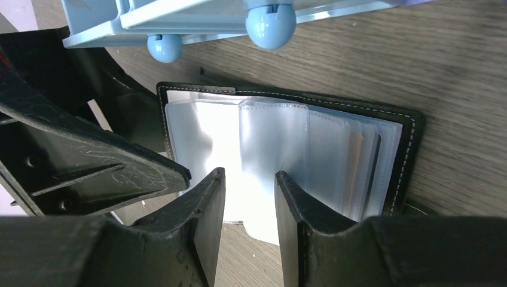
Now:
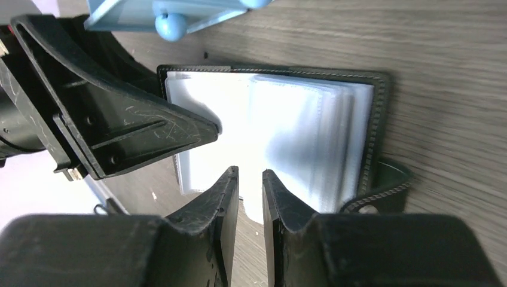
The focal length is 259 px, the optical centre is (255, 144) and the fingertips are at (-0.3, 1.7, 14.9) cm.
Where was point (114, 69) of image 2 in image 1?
[95, 84]
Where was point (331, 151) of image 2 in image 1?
[345, 191]
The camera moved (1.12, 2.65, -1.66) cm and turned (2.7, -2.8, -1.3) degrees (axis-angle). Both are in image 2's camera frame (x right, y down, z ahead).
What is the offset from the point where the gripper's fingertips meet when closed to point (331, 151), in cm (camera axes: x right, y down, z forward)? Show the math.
Same point in image 1: (345, 191)
Lens distortion: small
Corrected for the turn = (345, 191) rotated by (-2.7, 2.8, 1.3) degrees = (359, 207)
Parallax in y = 207 - 151 = 56 px
Pixels from centre = 207 - 144 = 63 px
Depth = (focal length * move down - pixels from centre * move ahead) / parallax = (259 * 2.65 - 63 * (-1.66)) / 56 = (686.35 - (-104.58)) / 56 = 790.93 / 56 = 14.1 cm
Right of the camera = (x - centre x) * depth / focal length = (331 - 255) * 14.1 / 259 = 4.1 cm
Down from the camera = (y - centre y) * depth / focal length = (151 - 144) * 14.1 / 259 = 0.4 cm
From the fingertips = (right, down, depth) - fingertips = (4.1, 0.4, 14.1) - (-0.3, 1.7, 14.9) = (4.4, -1.3, -0.8) cm
Is that point where the fingertips would close? maybe
